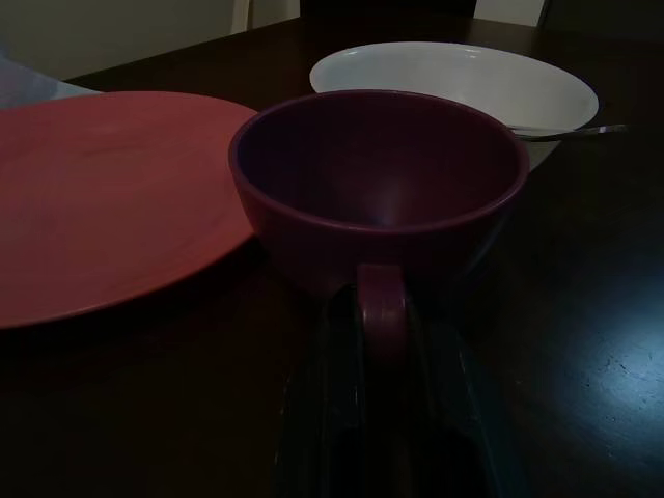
Compare the depth of point (523, 257) and point (561, 336); which is closer to the camera?
Answer:
point (561, 336)
From where this photo was taken, how far away is point (6, 203), in metres?
Answer:
0.224 meters
Please compute the straight-line distance between point (523, 257) and point (625, 276). Answer in metres.
Answer:
0.044 meters
Is the gap between the camera and point (393, 325) smaller than 0.04 meters? Reply YES or NO.
Answer:
NO
what depth is point (58, 423) at
Answer in metres.
Answer:
0.135 meters
